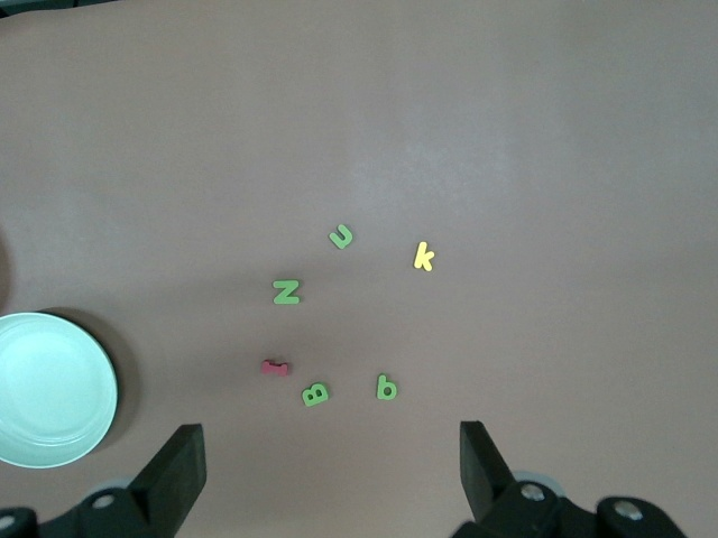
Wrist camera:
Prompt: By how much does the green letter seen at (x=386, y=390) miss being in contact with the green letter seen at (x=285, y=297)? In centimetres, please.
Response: 14.0 centimeters

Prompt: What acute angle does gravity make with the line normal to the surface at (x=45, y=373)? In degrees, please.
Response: 1 deg

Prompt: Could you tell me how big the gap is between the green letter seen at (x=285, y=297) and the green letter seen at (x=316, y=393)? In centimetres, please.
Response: 10.5 centimeters

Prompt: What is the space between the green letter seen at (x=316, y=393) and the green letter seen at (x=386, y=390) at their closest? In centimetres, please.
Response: 6.3 centimeters

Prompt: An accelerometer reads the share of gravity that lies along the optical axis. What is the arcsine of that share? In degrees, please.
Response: 84 deg

